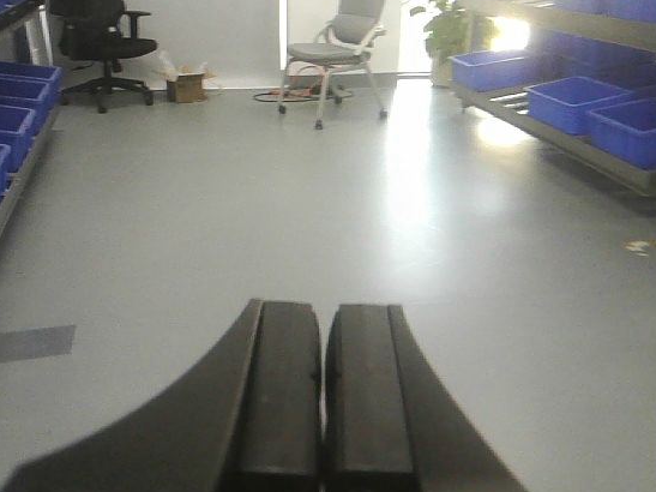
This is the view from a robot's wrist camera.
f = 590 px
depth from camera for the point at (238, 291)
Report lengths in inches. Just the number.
75.2
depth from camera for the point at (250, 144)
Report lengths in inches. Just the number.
129.1
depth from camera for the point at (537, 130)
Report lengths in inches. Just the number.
115.6
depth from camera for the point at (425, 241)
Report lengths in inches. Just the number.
88.7
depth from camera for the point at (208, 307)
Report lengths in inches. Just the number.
71.5
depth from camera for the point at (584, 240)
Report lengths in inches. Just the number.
89.9
